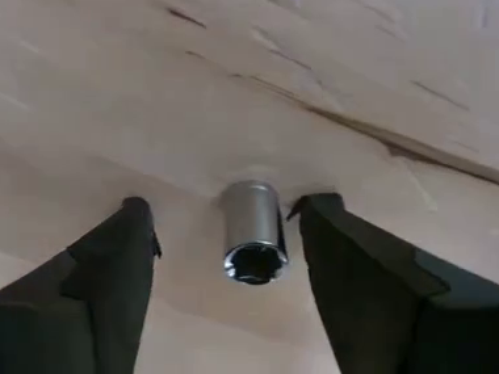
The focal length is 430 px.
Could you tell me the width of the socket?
0.5 in
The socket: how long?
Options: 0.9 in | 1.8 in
0.9 in
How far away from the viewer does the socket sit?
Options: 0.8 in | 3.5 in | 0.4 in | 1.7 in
3.5 in
